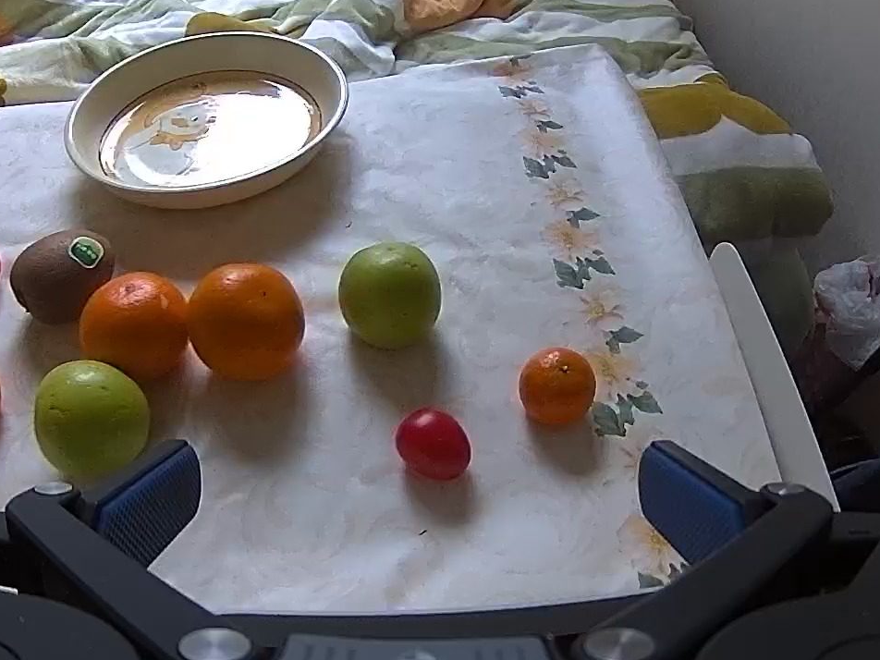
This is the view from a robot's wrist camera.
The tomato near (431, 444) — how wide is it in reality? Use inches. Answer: 1.2 in.
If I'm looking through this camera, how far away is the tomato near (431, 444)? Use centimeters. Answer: 29.1 cm.
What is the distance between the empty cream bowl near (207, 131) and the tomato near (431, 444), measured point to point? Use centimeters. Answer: 28.6 cm.
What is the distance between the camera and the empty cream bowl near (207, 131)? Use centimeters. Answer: 46.0 cm.
